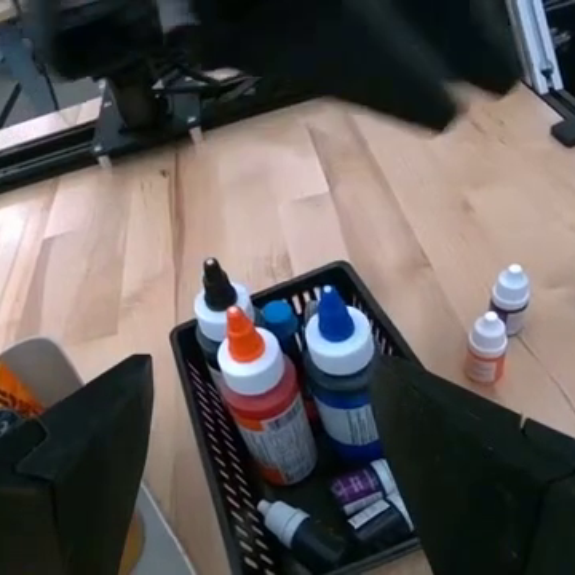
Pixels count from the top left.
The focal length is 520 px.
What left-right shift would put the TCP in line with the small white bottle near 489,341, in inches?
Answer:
That's 5.0 in right.
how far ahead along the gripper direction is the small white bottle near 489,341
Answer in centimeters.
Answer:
About 14.0 cm along the axis.
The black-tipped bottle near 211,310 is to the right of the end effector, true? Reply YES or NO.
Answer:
NO
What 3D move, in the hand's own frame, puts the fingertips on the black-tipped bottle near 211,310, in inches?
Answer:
It's 0.5 in left, 1.4 in down and 5.2 in forward in the gripper's frame.
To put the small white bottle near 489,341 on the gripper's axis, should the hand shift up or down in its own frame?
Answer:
In the gripper's own frame, the vertical direction toward the small white bottle near 489,341 is down.
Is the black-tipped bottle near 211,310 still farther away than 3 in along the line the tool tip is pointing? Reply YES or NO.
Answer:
YES
